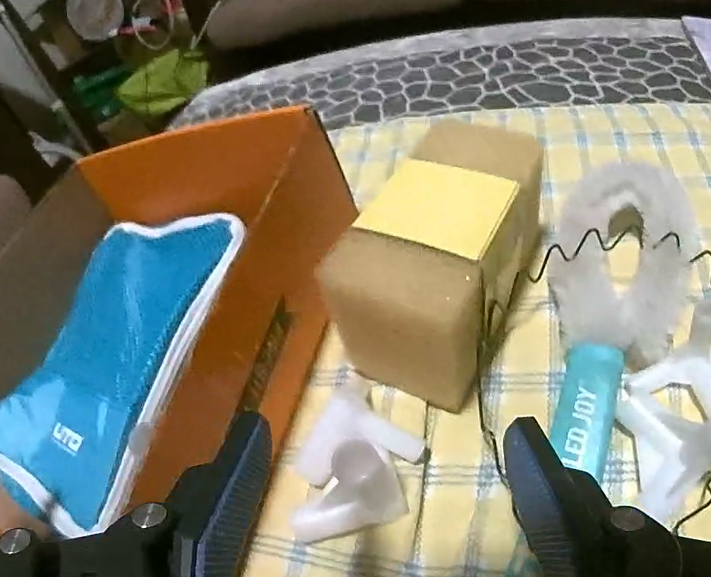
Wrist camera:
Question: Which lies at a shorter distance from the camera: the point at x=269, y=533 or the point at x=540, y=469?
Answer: the point at x=540, y=469

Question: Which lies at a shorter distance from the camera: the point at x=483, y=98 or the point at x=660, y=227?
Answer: the point at x=660, y=227

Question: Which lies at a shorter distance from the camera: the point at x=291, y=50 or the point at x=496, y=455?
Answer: the point at x=496, y=455

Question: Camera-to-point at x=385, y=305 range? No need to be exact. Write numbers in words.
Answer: one hundred seventy-five millimetres

